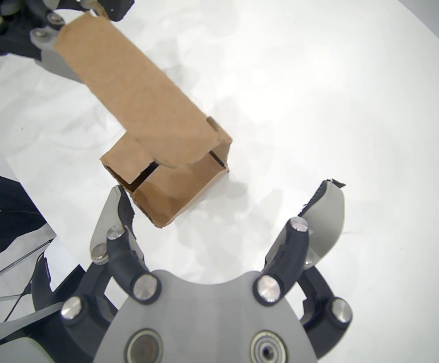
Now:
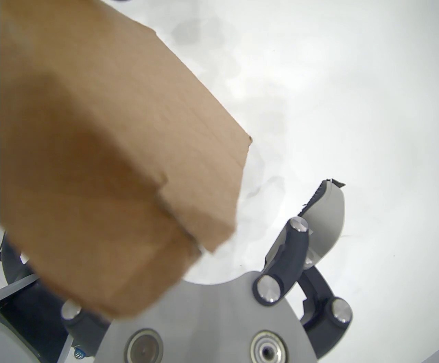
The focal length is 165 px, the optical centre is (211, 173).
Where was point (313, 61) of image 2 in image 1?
[288, 88]
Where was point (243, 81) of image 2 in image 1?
[234, 111]
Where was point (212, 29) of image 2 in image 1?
[207, 77]
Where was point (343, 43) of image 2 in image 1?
[311, 70]
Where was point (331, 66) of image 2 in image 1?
[303, 89]
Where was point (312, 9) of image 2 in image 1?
[282, 49]
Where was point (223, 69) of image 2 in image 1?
[218, 104]
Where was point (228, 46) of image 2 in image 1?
[221, 87]
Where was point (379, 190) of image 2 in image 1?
[369, 185]
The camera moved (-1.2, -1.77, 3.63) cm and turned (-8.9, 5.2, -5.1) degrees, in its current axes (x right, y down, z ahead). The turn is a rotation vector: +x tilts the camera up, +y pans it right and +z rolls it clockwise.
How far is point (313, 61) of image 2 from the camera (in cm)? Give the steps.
Match in image 1: (288, 88)
Lens distortion: too large to triangulate
Depth ≈ 15.3 cm
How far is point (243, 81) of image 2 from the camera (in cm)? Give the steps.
Match in image 1: (234, 111)
Lens distortion: small
Without the rotation = (234, 111) rotated by (8.9, -5.2, 5.1) degrees = (227, 82)
Parallax in x = 227 - 243 = -16 px
Pixels from centre = 227 - 211 = 16 px
Depth = (focal length × move right - pixels from centre × move ahead) / parallax = (165 × (-1.2) - 16 × 3.63) / (-16) = (-198 - 58.08) / (-16) = -256.08 / (-16) = 16.0 cm
